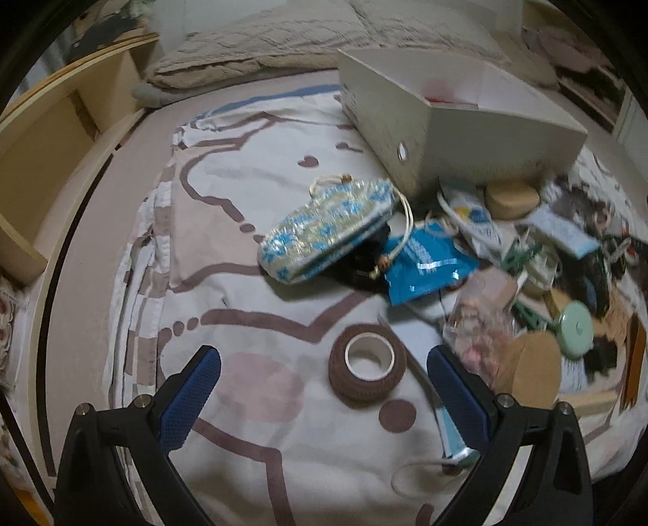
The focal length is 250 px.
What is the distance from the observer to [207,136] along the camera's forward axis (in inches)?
12.12

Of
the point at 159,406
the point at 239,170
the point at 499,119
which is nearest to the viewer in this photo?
the point at 159,406

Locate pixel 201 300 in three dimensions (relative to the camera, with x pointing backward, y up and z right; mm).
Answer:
(-175, -18, -93)

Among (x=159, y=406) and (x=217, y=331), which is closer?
(x=159, y=406)

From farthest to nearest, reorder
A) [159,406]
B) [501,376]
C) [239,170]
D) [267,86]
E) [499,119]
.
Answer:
[267,86], [239,170], [499,119], [501,376], [159,406]

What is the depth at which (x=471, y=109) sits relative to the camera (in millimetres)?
135

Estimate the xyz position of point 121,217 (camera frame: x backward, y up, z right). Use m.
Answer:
(-0.267, 0.087, -0.291)

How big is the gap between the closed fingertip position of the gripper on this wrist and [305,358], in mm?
33

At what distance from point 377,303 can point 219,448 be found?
6.02 inches

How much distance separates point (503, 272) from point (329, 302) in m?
0.14

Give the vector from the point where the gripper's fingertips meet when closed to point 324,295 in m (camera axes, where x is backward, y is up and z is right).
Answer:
(-0.051, 0.021, 0.002)

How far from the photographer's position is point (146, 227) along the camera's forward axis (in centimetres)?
22.5

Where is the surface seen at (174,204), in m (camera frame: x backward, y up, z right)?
(-0.224, 0.078, -0.157)

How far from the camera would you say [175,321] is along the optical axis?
0.17 m

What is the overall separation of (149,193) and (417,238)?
0.32 metres

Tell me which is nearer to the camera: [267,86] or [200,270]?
[200,270]

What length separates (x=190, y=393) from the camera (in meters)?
0.08

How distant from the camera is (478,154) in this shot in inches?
6.99

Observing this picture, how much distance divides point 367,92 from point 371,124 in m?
0.04

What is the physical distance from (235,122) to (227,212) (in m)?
0.22

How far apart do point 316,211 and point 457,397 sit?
0.16 metres

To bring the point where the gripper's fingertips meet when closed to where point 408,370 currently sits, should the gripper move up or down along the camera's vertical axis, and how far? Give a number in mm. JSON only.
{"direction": "down", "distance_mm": 27}

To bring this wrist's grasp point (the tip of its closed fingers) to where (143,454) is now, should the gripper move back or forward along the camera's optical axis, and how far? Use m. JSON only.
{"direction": "back", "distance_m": 0.090}

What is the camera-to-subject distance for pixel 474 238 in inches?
6.74

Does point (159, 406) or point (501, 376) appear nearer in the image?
point (159, 406)

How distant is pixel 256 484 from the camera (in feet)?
0.36

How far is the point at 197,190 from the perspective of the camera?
244 mm
